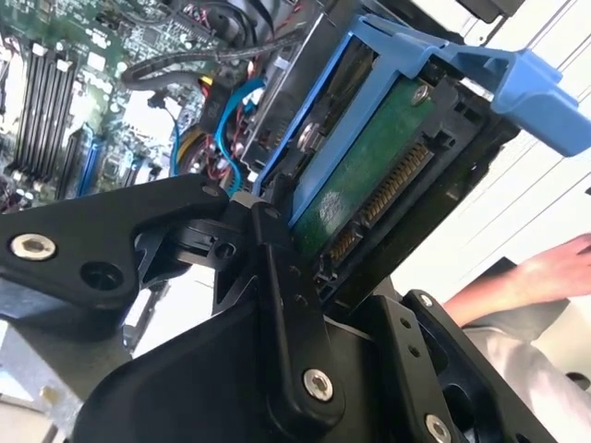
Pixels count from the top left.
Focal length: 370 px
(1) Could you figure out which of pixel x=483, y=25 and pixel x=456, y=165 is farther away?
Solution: pixel x=483, y=25
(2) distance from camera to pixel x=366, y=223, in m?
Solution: 0.102 m
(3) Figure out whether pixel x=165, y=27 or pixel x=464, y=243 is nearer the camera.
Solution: pixel x=165, y=27
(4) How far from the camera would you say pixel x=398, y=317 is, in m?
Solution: 0.098 m
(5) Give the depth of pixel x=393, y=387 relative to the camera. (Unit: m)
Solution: 0.079 m
